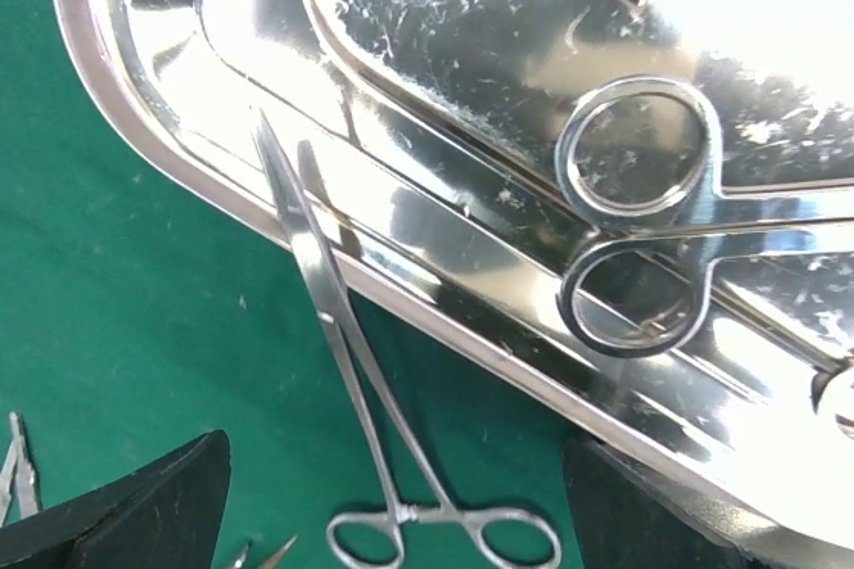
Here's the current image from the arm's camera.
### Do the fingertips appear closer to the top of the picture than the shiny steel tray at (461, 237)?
No.

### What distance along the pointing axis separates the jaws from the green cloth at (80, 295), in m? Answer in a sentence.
The approach-axis offset between the TCP and the green cloth at (80, 295) is 0.040 meters.

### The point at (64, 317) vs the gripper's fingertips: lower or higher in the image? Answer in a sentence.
In the image, the point at (64, 317) appears higher than the gripper's fingertips.

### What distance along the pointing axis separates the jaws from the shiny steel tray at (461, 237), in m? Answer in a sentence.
The approach-axis offset between the TCP and the shiny steel tray at (461, 237) is 0.023 meters.

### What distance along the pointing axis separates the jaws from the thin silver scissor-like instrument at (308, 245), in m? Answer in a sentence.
The approach-axis offset between the TCP and the thin silver scissor-like instrument at (308, 245) is 0.030 meters.

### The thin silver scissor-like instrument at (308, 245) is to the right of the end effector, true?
no

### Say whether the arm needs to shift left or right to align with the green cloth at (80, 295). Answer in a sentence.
Relative to the end effector, the green cloth at (80, 295) falls on the left.

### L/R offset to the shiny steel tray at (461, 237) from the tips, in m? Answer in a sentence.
Compared with the fingertips, the shiny steel tray at (461, 237) sits off to the side by 0.014 meters right.

